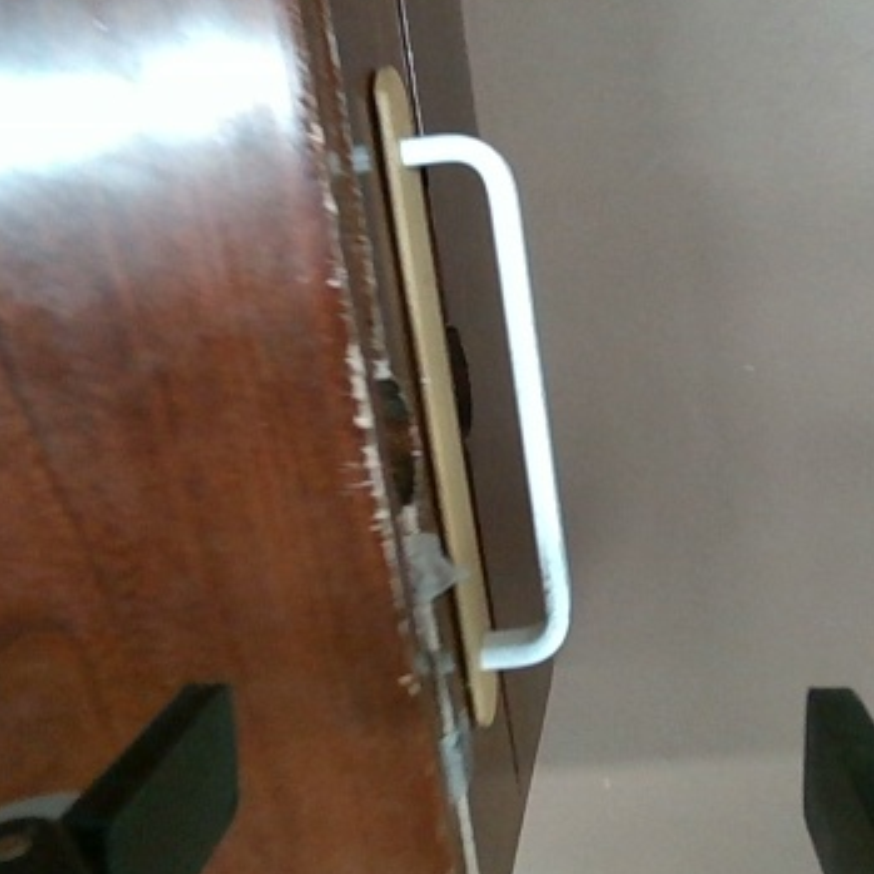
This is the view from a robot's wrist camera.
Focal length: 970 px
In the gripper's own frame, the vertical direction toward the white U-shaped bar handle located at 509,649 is down.
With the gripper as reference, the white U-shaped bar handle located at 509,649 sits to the left.
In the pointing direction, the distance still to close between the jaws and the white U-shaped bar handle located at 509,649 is 13.9 cm.
